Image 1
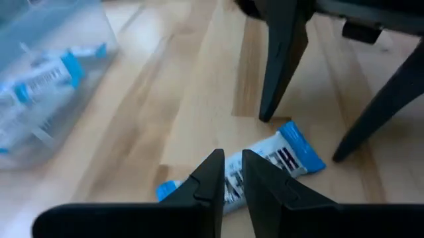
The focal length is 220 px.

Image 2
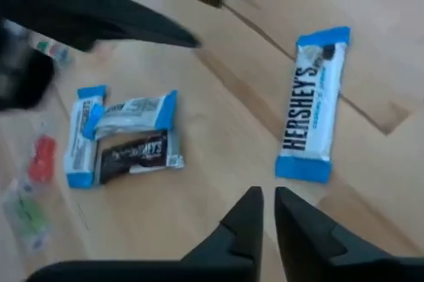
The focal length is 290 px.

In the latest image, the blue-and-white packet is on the right.
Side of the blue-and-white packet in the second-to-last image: right.
